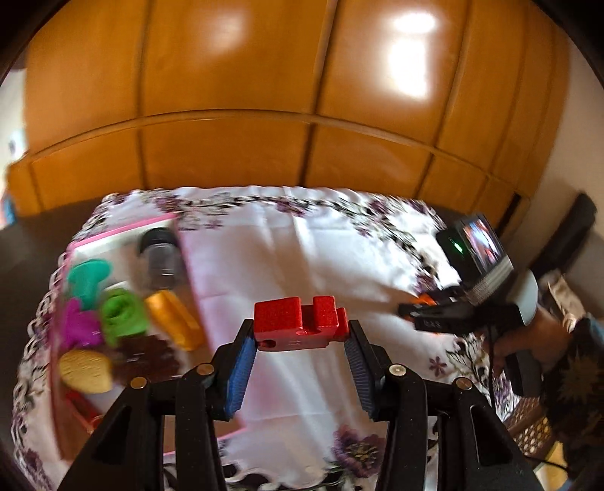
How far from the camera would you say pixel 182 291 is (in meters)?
0.214

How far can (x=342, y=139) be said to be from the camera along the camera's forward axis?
0.483 metres

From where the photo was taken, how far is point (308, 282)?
0.960 feet

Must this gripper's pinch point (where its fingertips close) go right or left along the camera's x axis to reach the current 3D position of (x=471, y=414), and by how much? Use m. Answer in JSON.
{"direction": "right", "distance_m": 0.056}

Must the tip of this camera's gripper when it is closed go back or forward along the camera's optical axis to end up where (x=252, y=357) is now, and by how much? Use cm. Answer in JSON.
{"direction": "back", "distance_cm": 3.1}

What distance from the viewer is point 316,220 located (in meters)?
0.405

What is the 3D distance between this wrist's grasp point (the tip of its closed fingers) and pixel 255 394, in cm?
10.0

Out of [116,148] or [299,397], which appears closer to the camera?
[299,397]

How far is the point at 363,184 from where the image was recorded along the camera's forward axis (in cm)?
58.5

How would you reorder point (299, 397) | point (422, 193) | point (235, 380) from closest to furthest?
point (235, 380)
point (299, 397)
point (422, 193)

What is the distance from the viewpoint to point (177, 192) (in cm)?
40.4

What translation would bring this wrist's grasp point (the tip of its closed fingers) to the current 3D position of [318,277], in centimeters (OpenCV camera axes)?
(2.4, -1.7, 17.2)

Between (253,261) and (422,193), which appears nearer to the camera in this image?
(253,261)

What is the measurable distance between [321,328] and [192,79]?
19.11 inches

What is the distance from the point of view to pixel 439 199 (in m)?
0.683

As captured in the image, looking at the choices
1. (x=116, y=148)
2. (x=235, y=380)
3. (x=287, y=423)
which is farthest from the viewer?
(x=116, y=148)

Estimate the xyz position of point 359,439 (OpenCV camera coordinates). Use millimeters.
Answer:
(51, 153, 155)

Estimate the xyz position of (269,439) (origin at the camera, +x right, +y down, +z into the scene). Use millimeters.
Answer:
(-25, 142, 148)

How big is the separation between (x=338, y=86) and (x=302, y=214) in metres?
0.304

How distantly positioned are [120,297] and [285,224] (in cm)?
27.0

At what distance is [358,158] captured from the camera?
0.525 meters

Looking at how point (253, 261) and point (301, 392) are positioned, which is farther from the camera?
point (253, 261)

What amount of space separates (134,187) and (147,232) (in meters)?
0.318

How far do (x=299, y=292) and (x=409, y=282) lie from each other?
179mm

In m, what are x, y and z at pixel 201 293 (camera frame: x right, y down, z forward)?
(-0.113, 0.034, 0.246)

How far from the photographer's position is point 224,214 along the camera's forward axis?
36.5 centimetres

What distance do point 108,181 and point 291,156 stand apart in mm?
446
